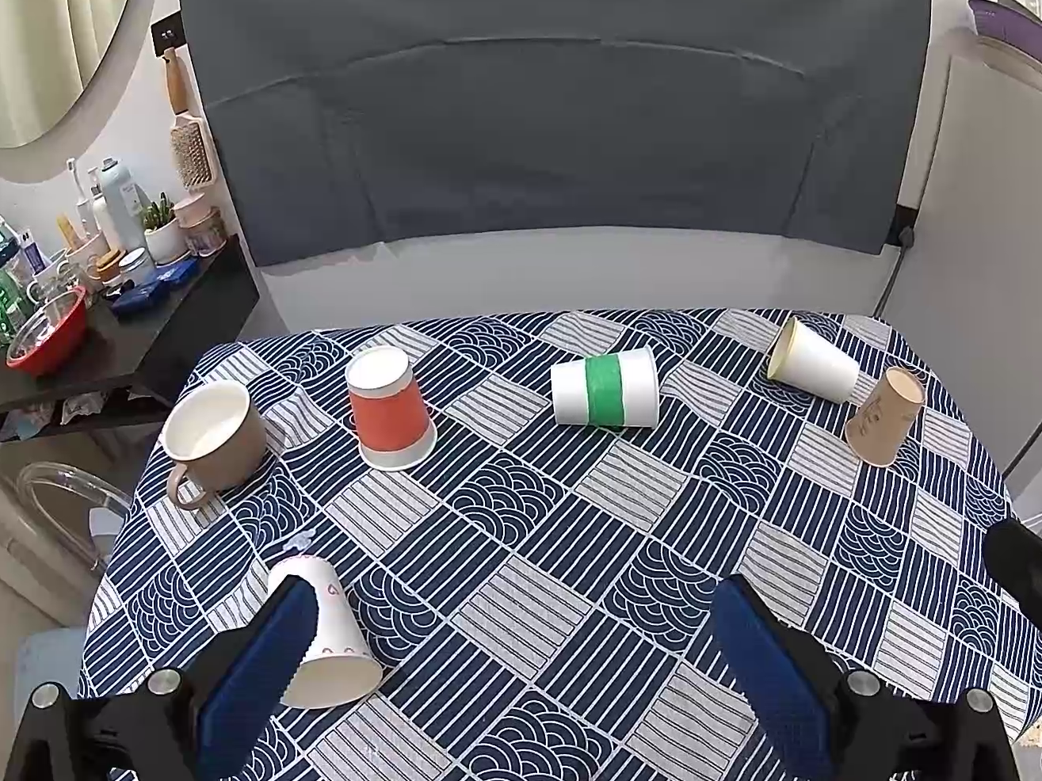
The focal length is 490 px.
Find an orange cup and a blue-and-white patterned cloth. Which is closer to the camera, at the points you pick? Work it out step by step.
Orange cup: pixel (395, 429), depth ≈ 39.4 cm
Blue-and-white patterned cloth: pixel (559, 751), depth ≈ 26.7 cm
Comparison: 26.7 < 39.4
Closer: blue-and-white patterned cloth
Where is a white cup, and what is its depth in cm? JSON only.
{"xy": [805, 361], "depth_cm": 42.9}
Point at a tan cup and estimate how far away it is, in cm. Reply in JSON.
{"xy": [215, 447], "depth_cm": 36.0}
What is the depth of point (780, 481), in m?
0.39
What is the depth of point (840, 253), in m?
0.71
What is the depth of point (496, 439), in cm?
44.2
